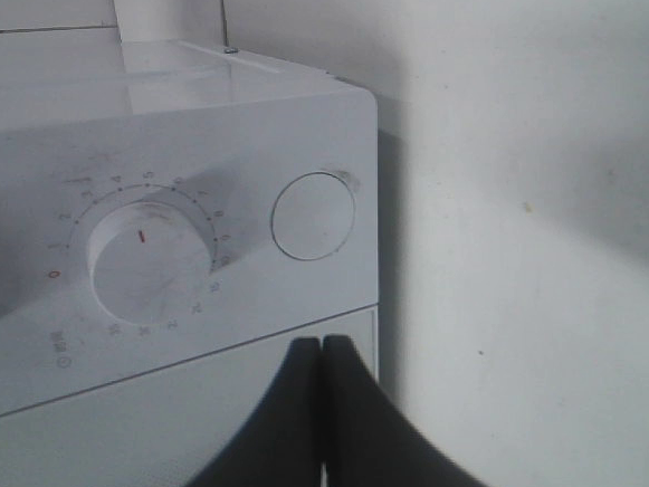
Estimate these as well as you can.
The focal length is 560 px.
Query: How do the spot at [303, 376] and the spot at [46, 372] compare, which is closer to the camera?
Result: spot at [303, 376]
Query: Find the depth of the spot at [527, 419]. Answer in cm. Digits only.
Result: 18.2
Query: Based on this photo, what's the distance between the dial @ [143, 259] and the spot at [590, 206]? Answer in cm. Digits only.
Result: 12.9
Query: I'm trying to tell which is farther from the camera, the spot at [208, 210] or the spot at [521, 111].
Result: spot at [208, 210]
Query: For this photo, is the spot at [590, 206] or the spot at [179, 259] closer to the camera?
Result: spot at [590, 206]
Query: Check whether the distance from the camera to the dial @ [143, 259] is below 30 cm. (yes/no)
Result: yes
